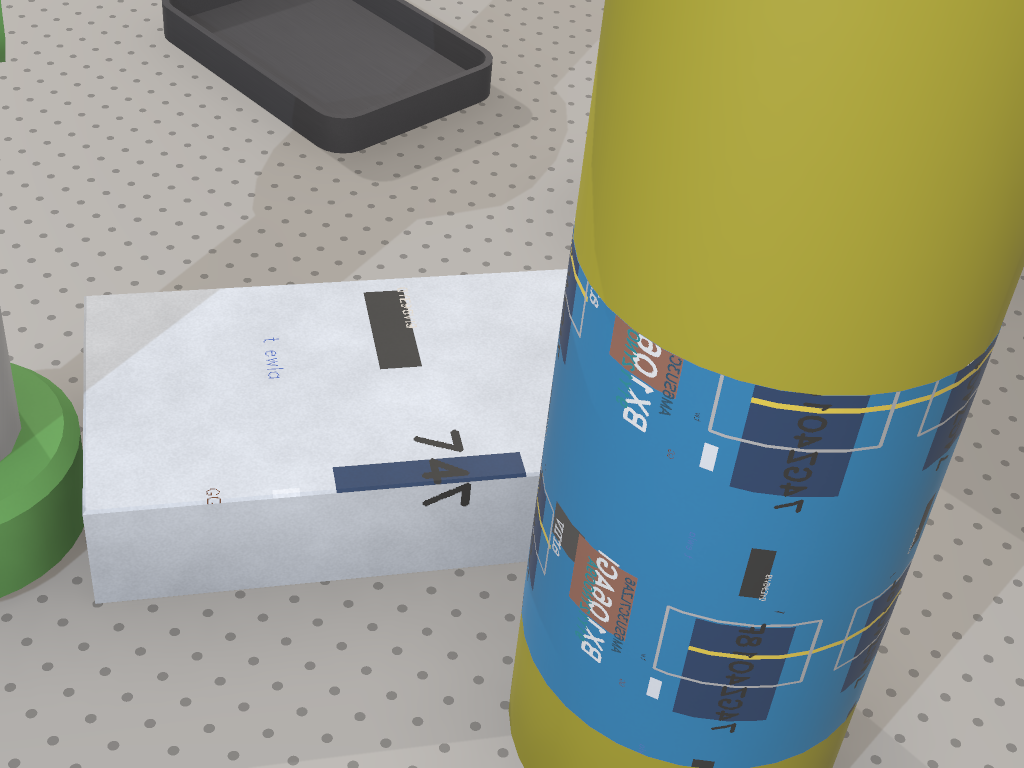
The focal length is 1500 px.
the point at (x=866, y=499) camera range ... 29 cm
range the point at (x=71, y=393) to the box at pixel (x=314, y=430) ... 10 cm
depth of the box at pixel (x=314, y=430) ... 42 cm
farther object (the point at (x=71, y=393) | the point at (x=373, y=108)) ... The point at (x=373, y=108)
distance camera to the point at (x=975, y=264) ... 26 cm
